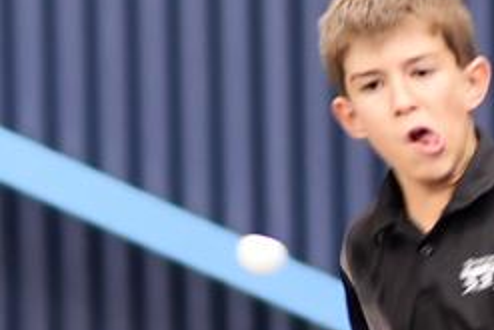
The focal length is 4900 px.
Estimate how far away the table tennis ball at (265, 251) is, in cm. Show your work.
Opposite edges: (235, 254), (289, 254)
Actual size ≈ 8.6 cm
Size in the image = 289 - 235 = 54 px
Depth = focal length · actual size / size in the image = 4900 · 8.6 / 54 = 780.4 cm
